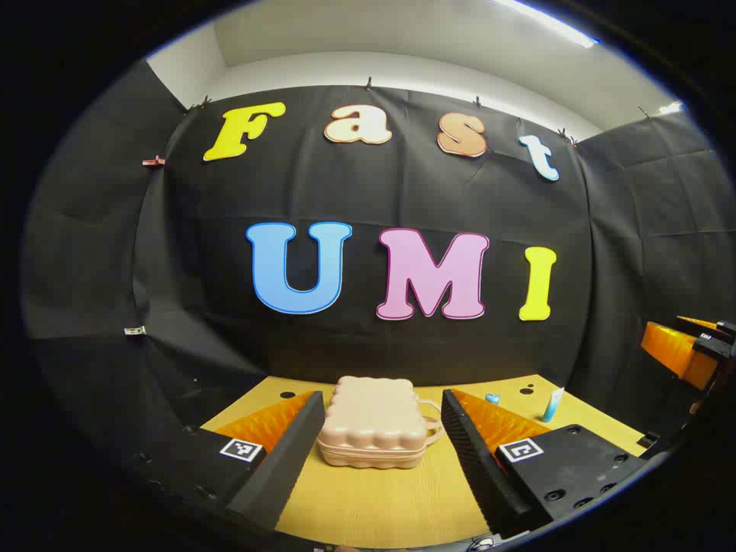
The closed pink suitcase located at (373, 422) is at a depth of 15.8 inches.
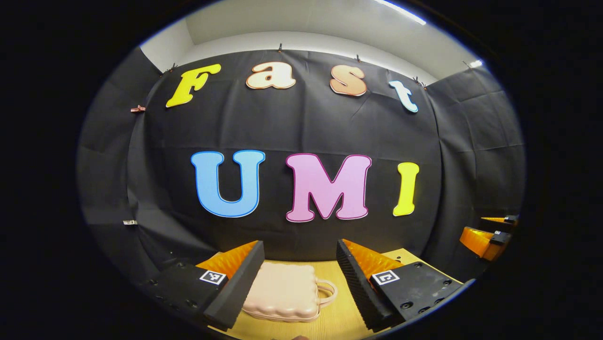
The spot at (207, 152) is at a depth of 22.2 inches.
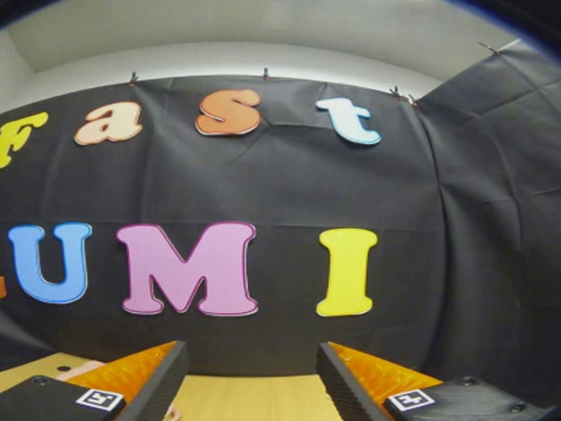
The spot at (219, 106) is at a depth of 28.1 inches.
